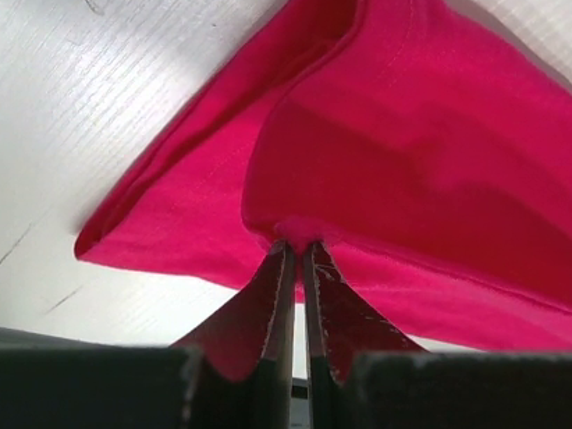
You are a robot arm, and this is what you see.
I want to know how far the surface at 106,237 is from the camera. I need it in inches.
Estimated at 8.8 in.
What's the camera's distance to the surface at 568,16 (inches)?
6.5 in from the camera.
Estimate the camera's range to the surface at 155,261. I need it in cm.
Its depth is about 24.4 cm.
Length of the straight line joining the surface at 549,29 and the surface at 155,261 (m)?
The distance is about 0.179 m.
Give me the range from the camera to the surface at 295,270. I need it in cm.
Close to 12.4 cm.
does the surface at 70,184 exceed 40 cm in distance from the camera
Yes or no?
no
